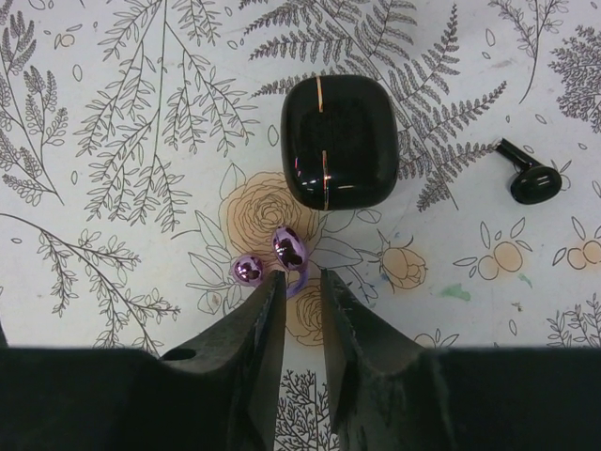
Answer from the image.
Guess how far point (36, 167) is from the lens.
That's 16.9 cm.
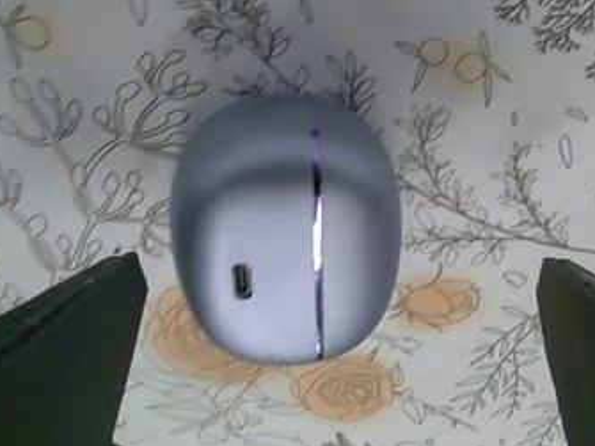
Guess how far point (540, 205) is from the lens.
That's 18.1 cm.
